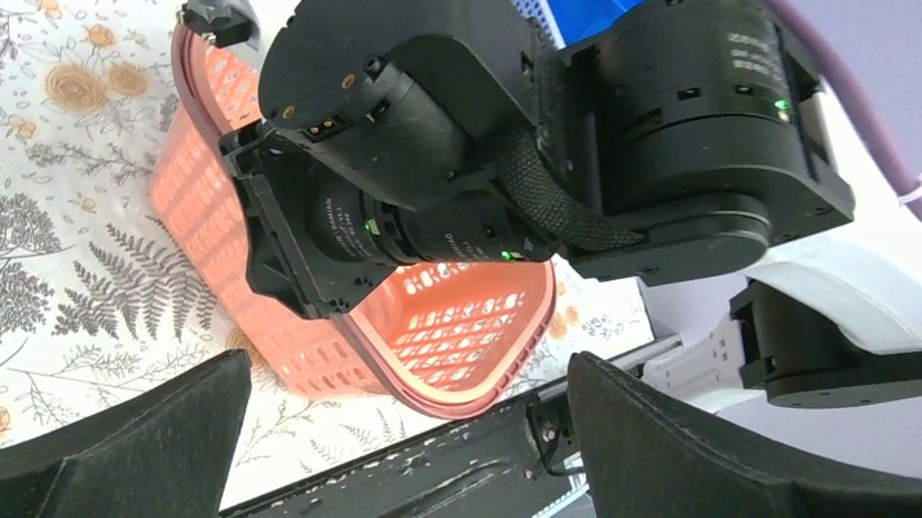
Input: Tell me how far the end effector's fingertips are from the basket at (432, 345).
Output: 32.3 centimetres
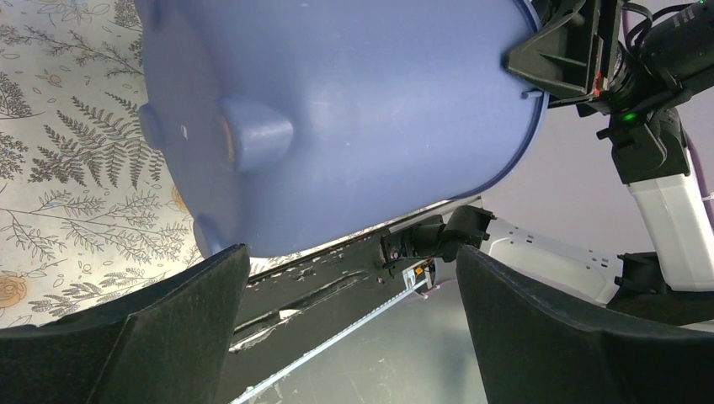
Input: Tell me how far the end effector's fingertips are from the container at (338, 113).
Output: 8.3 centimetres
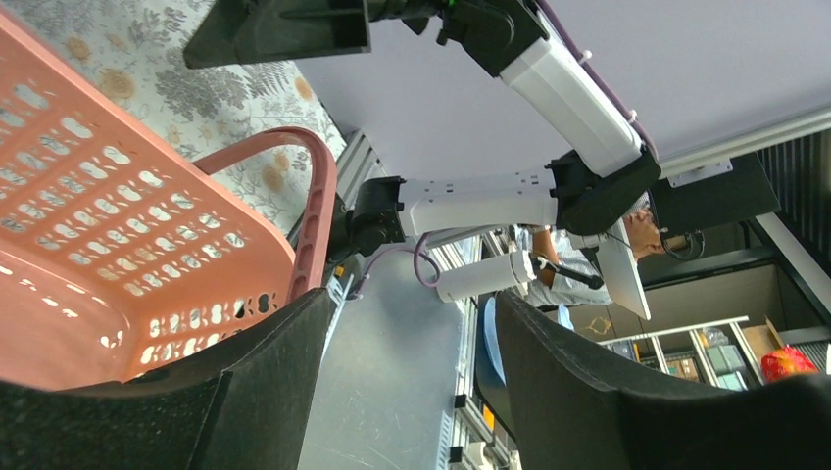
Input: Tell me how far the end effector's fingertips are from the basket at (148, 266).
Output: 26.7 centimetres
